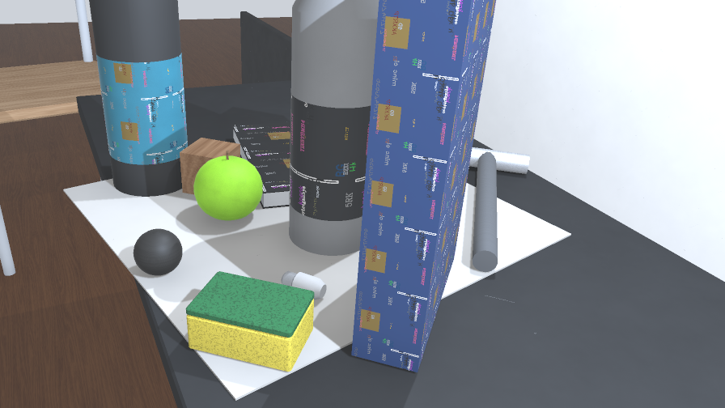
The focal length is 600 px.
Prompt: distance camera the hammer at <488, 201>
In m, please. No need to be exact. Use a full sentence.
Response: From the lens, the hammer at <488, 201> is about 0.68 meters away.

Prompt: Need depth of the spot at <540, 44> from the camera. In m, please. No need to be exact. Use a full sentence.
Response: The image puts the spot at <540, 44> at a depth of 1.00 meters.

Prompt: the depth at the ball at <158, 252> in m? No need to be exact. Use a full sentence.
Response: The estimated depth of the ball at <158, 252> from the camera is 0.53 meters.

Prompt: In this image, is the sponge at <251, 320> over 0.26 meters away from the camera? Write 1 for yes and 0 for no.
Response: 1

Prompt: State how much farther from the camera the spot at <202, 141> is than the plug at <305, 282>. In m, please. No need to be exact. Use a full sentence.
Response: Behind the plug at <305, 282>, at a greater camera distance, sits the spot at <202, 141>, by 0.19 meters.

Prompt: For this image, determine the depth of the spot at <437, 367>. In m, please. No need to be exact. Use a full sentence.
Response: Relative to the camera, the spot at <437, 367> sits at a depth of 0.47 meters.

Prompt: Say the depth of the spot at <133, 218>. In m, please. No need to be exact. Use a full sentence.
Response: The spot at <133, 218> has a depth from the camera of 0.65 meters.

